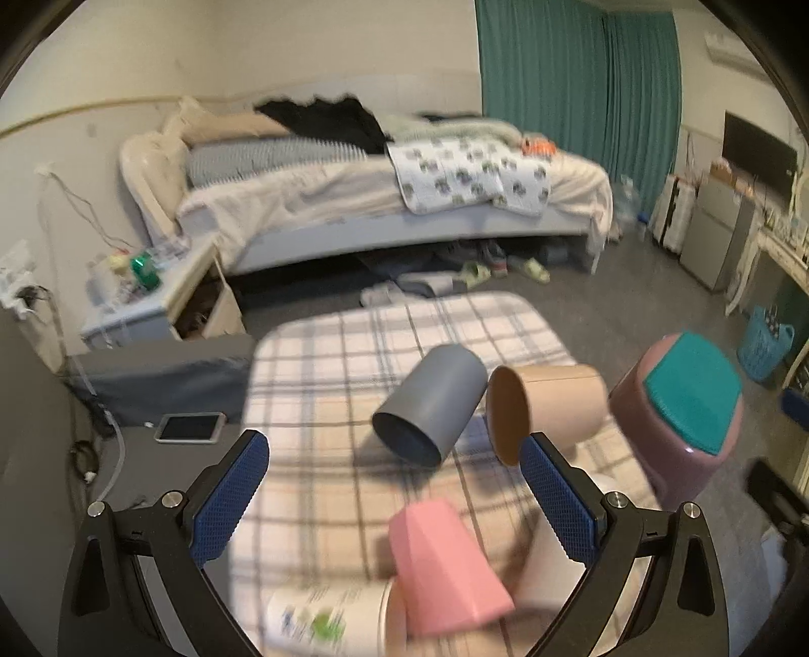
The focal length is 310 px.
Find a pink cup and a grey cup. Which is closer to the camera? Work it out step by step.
Pink cup: pixel (450, 587), depth ≈ 14.0 cm
Grey cup: pixel (419, 423), depth ≈ 22.4 cm
Depths: 14.0 < 22.4
Answer: pink cup
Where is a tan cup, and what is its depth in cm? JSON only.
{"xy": [560, 402], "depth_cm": 21.4}
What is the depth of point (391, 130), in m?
1.388
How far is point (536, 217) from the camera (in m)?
1.188
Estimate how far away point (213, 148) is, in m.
1.021
